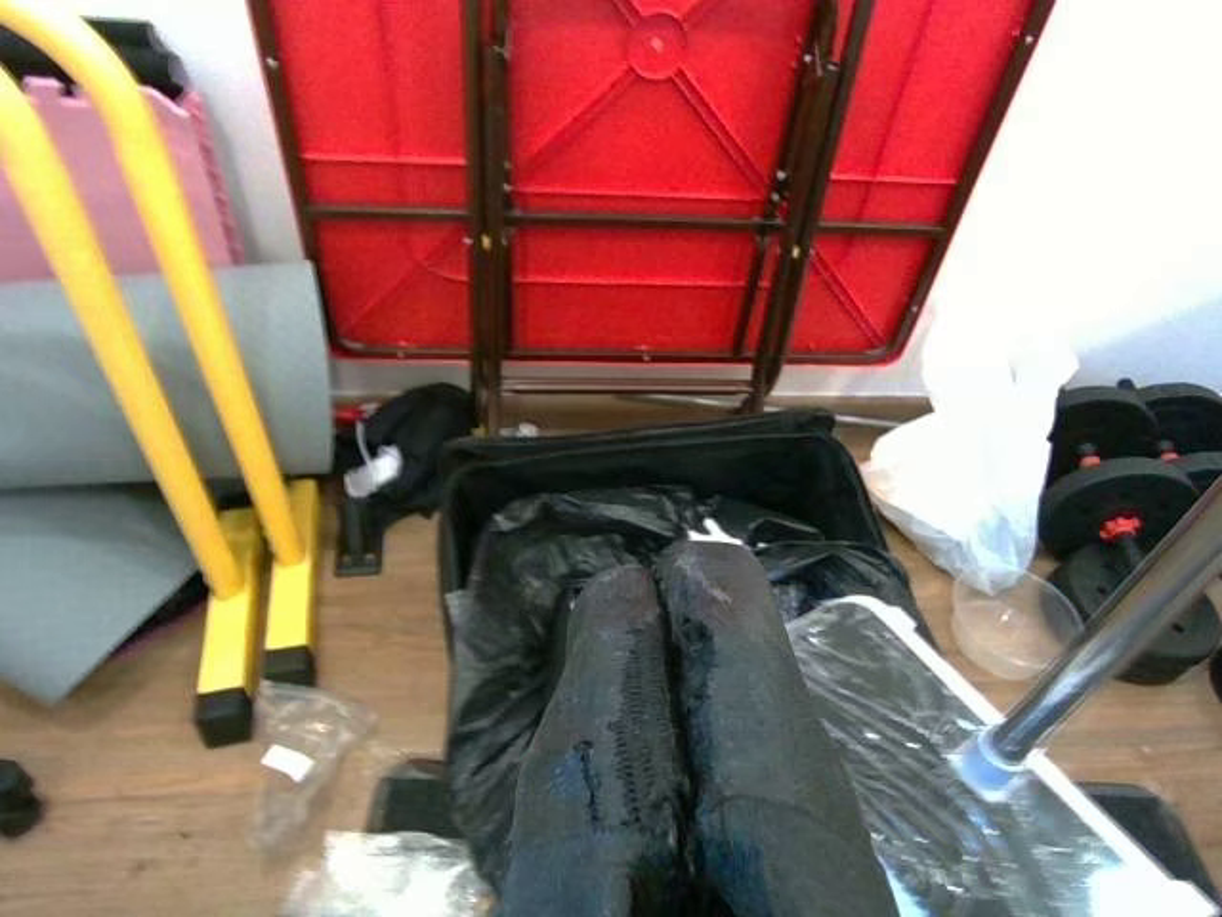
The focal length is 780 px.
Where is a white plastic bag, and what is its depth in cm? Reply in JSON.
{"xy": [951, 476], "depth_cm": 110.9}
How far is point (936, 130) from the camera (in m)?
0.933
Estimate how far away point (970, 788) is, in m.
0.402
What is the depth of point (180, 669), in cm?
94.7
